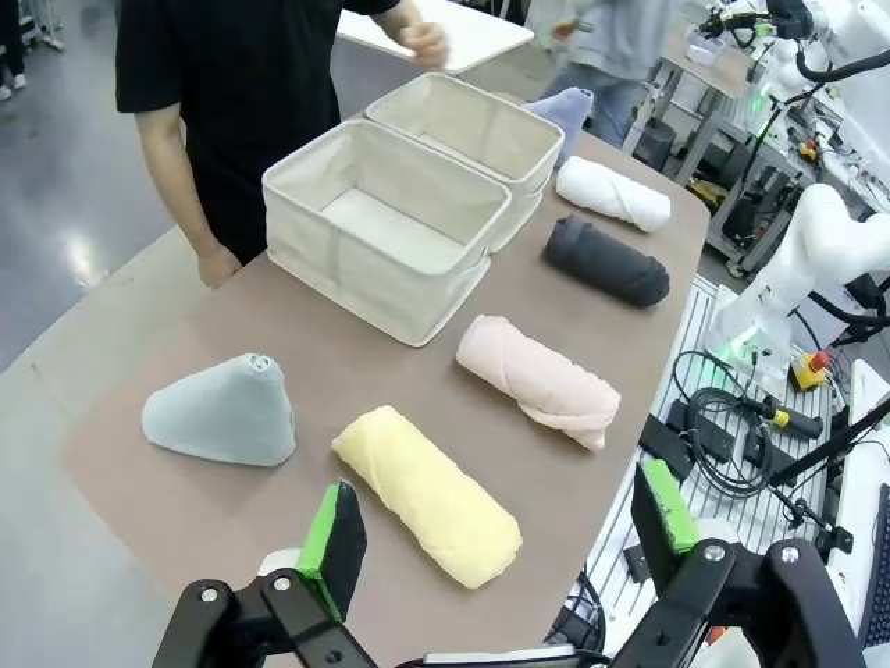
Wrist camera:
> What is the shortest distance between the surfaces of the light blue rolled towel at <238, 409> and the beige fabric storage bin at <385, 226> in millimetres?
179 millimetres
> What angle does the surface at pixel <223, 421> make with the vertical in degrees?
15°
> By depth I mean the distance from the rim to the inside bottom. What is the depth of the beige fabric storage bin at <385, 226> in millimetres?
138 millimetres
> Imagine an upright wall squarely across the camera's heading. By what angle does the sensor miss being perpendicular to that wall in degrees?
37°
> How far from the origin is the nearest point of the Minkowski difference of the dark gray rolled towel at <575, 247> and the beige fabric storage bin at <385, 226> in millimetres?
91 millimetres
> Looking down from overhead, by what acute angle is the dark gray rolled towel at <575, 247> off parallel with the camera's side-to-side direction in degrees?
25°
